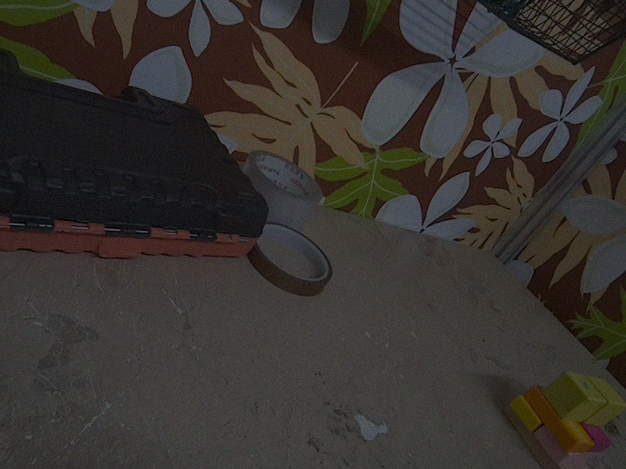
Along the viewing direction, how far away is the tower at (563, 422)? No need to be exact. About 16 in.
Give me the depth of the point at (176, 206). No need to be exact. That's 13 in.
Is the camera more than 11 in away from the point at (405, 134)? Yes.
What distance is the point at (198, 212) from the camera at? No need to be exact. I'd say 14 in.
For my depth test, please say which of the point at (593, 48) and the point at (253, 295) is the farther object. It's the point at (593, 48).
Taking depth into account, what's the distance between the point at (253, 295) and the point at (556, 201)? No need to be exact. roughly 28 in
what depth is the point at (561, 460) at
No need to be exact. It's roughly 15 in from the lens.
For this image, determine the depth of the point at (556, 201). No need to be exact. 34 in from the camera.
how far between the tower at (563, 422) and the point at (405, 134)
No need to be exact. That's roughly 16 in.
